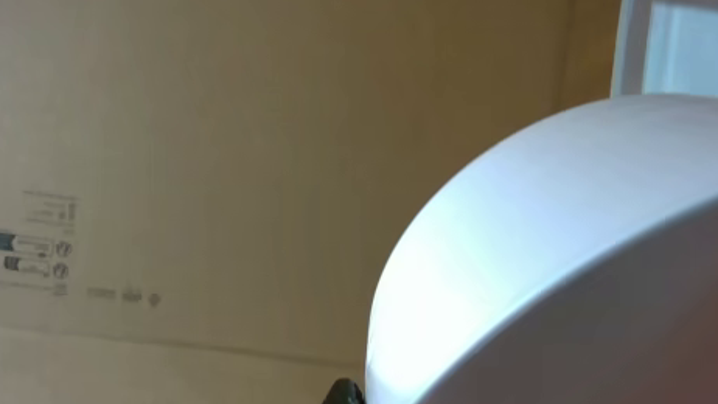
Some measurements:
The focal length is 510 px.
(1) How far back from the lens is point (429, 143)? Round it.
Solution: Approx. 60cm
(2) Say how far point (241, 6) is from point (243, 61). Round it.
Solution: Approx. 6cm
(3) So is point (241, 6) further from the camera than 30cm, would you say? (Y/N)
Solution: Y
(4) Is point (614, 362) at less than 20cm from the camera? (Y/N)
Solution: Y
(5) What distance separates point (243, 61) from the camera? Round it.
Solution: Approx. 57cm
